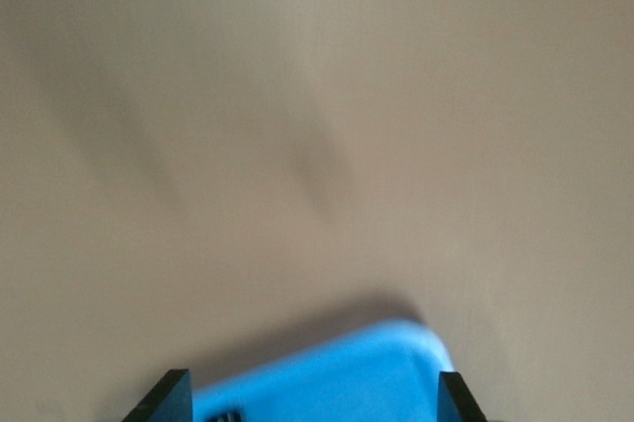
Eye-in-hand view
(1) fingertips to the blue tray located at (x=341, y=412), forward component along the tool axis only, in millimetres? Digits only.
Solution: 133
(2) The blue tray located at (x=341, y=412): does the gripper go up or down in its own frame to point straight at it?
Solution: down
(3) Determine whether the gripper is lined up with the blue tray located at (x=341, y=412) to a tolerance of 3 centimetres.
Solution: no
